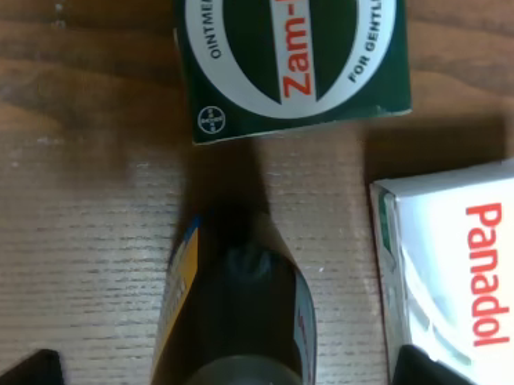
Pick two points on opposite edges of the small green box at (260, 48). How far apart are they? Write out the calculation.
True size ≈ 6.0 cm
Opposite edges: (181, 53), (405, 39)
Size in pixels = sqrt((405 - 181)^2 + (53 - 39)^2) = 224 px
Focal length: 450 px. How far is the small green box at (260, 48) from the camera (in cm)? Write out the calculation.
Depth = focal length * true size / size in pixels = 450 * 6.0 / 224 = 12.1 cm
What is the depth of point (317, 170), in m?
0.15
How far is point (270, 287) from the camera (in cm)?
10.0
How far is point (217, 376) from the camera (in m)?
0.08
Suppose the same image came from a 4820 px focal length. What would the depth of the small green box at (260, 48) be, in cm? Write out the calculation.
Depth = focal length * true size / size in pixels = 4820 * 6.0 / 224 = 129.1 cm
